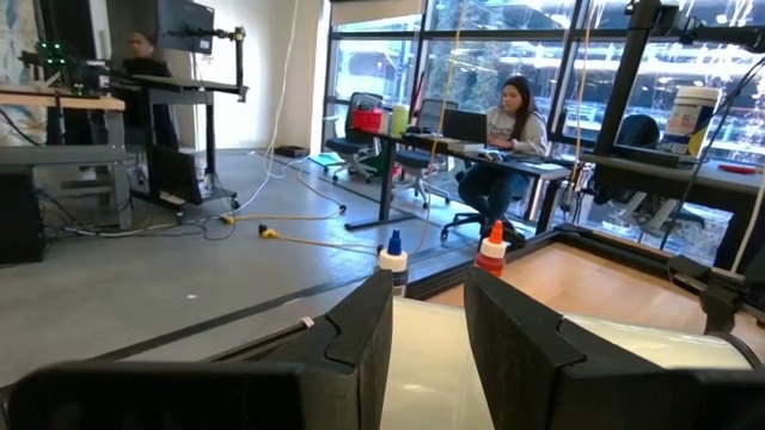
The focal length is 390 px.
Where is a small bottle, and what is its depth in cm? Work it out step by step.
Position in the image: (395, 256)
Edges: (378, 264), (406, 262)
Apparent size = sqrt((406 - 378)^2 + (264 - 262)^2) = 28 px
Physical size ≈ 2.9 cm
Distance from the camera = focal length * physical size / apparent size = 390 * 2.9 / 28 = 40.4 cm
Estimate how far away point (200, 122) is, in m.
4.09
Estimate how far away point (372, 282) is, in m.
0.09
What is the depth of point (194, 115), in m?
4.02
